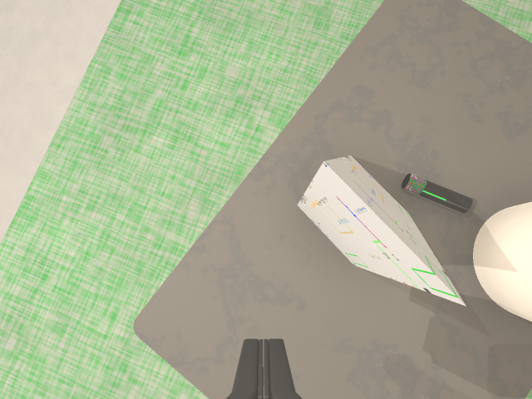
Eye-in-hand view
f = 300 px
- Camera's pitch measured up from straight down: 8°
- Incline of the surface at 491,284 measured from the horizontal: 85°
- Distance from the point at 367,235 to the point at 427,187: 128 mm
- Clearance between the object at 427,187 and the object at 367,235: 9 mm
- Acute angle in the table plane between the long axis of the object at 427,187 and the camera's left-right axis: 24°
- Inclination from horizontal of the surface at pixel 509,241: 87°
